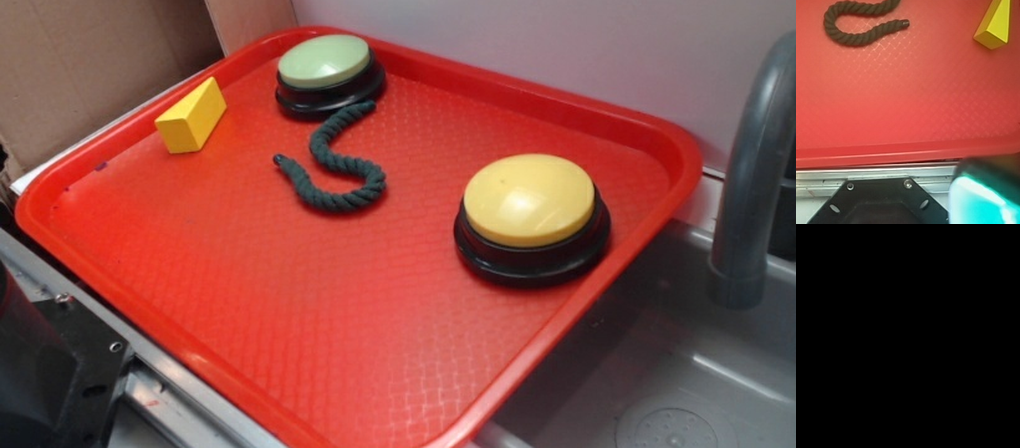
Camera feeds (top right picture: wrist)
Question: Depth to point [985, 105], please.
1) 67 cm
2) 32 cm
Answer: 2

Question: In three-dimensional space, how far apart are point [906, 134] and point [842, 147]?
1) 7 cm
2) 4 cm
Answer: 1

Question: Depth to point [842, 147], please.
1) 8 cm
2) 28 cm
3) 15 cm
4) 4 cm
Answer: 2

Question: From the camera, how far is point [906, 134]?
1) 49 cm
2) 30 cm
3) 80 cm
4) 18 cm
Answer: 2

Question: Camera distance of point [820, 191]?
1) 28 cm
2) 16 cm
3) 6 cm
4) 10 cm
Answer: 1

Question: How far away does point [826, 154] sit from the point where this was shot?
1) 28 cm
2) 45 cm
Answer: 1

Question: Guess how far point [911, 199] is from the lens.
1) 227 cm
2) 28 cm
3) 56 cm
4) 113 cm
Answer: 2

